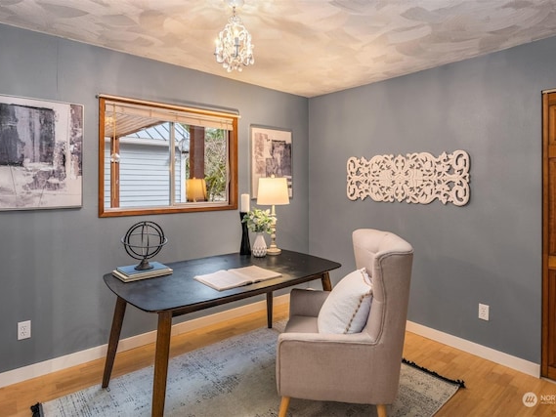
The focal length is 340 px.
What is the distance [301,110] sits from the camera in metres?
4.06

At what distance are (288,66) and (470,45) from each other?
142 cm

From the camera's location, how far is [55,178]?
2.45 meters

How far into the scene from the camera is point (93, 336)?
2.66 meters

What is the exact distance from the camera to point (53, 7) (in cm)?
202

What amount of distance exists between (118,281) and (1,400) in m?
1.08

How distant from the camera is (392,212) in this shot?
3321mm

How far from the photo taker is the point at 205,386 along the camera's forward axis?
2.28m

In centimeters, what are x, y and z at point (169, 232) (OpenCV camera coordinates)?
(-96, 22, 303)

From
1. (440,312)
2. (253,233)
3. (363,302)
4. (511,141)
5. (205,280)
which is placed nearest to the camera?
(363,302)

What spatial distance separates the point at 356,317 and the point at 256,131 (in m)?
2.41

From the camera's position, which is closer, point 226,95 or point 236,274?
point 236,274

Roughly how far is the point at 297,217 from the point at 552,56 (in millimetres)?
2656

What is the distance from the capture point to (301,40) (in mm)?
2435

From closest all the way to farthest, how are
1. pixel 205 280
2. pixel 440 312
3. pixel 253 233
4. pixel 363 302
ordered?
pixel 363 302, pixel 205 280, pixel 440 312, pixel 253 233

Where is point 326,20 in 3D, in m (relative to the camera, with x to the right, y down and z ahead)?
(0.31, -1.19, 2.15)

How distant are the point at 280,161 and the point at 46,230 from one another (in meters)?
2.29

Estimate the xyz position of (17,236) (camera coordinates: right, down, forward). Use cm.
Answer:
(-177, 19, 234)

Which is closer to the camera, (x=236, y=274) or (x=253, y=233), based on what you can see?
(x=236, y=274)

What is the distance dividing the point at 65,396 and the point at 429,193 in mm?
3119

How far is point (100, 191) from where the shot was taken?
8.68 ft

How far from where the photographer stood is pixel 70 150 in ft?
8.20

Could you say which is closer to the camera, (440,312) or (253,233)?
(440,312)
